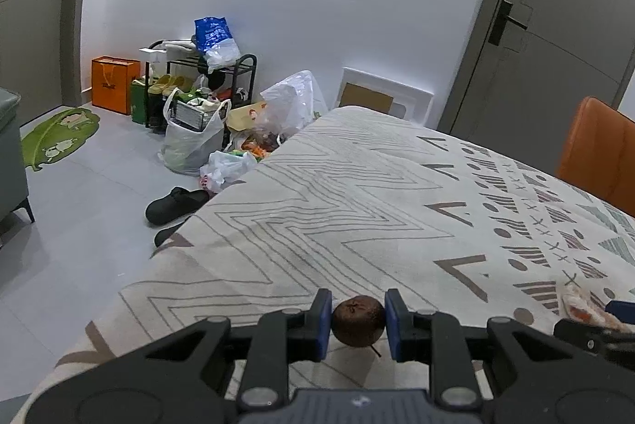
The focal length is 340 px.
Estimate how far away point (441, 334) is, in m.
0.088
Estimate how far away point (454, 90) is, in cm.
154.0
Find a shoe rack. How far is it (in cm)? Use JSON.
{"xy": [199, 83], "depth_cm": 154.7}
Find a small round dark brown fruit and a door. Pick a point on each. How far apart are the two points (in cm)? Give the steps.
Small round dark brown fruit: at (358, 320), depth: about 12.5 cm
Door: at (561, 24), depth: about 123.7 cm
Difference across the image: about 136.4 cm
Depth difference = 123.7 - 12.5 = 111.2 cm
Distance = sqrt(difference across the image^2 + depth difference^2) = sqrt(136.4^2 + 111.2^2) = 176.0 cm
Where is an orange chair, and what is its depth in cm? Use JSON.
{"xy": [620, 166], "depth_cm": 68.7}
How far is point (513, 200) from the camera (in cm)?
35.9
